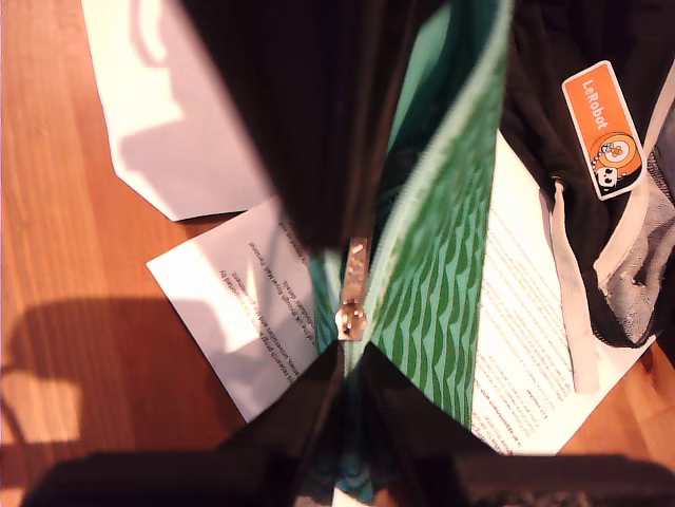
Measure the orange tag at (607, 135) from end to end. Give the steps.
Actual size: about 9.9 cm
Edge pixels: (585, 70), (626, 191)
Size in the image = sqrt((626 - 585)^2 + (191 - 70)^2) = 128 px
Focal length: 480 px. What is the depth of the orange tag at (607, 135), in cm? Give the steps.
Depth = focal length * actual size / size in the image = 480 * 9.9 / 128 = 37.1 cm
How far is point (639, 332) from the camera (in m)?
0.30
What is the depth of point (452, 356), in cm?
20.8
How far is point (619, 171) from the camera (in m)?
0.34
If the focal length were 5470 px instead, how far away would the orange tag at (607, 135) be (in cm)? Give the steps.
Depth = focal length * actual size / size in the image = 5470 * 9.9 / 128 = 423.1 cm
